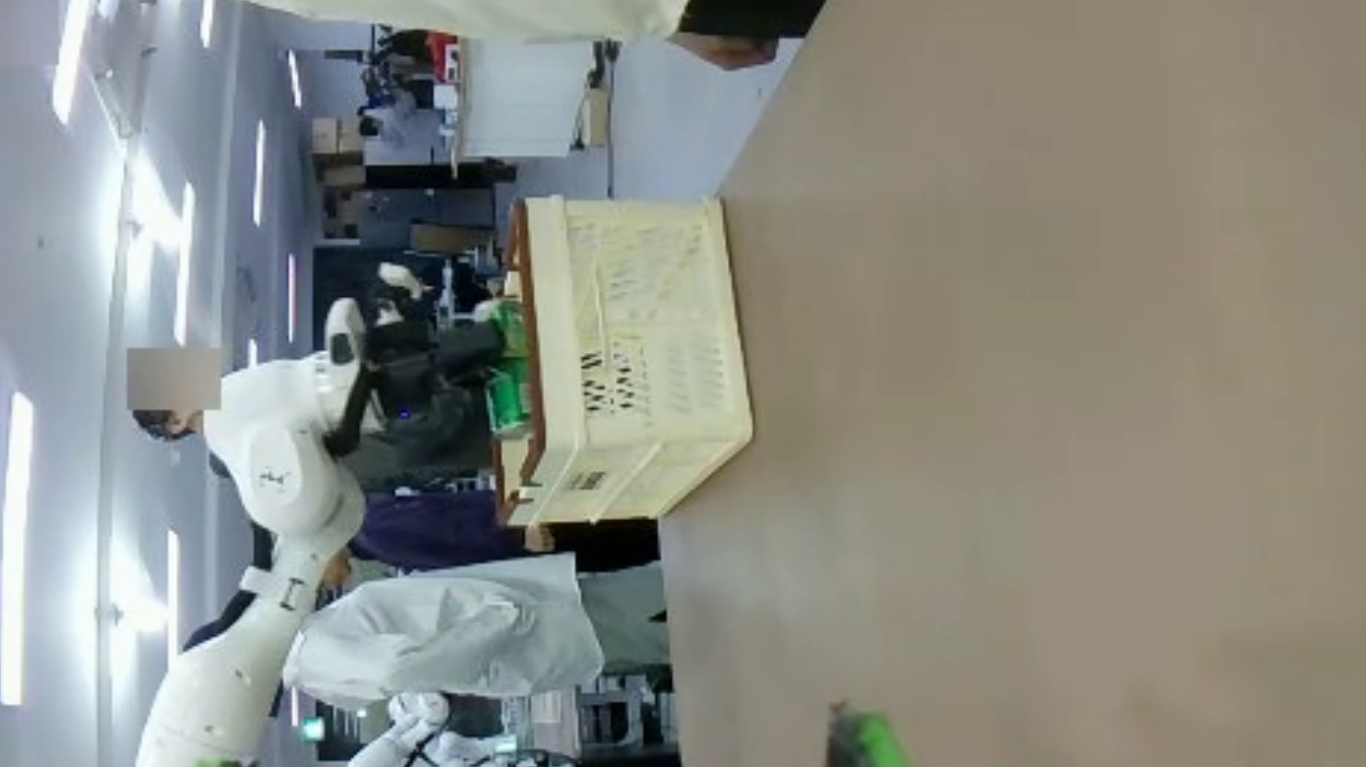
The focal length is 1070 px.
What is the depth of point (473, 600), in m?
2.099
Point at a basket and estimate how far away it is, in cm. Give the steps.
Location: (632, 355)
Edges: (544, 361), (744, 361)
Span in the image = 744 - 544 = 200 px
Physical span ≈ 18.8 cm
Distance = focal length · physical span / span in the image = 1070 · 18.8 / 200 = 100.6 cm
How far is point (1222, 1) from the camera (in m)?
0.340
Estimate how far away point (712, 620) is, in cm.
112.8
